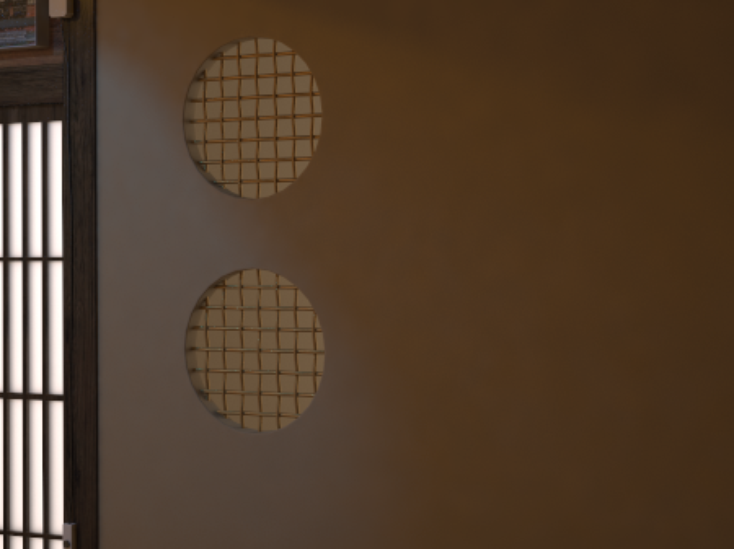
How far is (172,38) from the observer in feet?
12.6

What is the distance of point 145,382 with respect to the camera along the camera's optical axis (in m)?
3.93

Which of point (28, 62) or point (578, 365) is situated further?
point (28, 62)

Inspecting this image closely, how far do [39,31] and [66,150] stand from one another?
1.09 ft

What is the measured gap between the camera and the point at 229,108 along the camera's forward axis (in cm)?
468

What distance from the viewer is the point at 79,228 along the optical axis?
401 centimetres

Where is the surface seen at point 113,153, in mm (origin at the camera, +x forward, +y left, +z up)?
(3956, 679, 327)

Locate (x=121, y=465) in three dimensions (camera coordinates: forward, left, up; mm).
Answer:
(3978, 647, -503)

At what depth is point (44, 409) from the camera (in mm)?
4114

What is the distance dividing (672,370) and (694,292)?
7.2 inches

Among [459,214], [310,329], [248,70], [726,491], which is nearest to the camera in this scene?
[726,491]

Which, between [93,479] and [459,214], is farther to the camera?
[93,479]

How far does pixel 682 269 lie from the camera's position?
3.21 m

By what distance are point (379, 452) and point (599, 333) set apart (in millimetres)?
651

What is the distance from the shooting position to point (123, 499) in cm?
398

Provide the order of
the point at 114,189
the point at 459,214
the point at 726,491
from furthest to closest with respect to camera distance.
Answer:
1. the point at 114,189
2. the point at 459,214
3. the point at 726,491

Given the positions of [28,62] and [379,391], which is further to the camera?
[28,62]

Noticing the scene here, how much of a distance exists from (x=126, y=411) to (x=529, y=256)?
4.06ft

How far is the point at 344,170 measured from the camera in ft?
11.9

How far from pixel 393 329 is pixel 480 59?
69 cm

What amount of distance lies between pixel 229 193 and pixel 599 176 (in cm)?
103

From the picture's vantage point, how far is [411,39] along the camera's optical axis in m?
3.51

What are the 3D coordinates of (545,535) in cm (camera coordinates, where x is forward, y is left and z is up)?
(340, -42, -61)
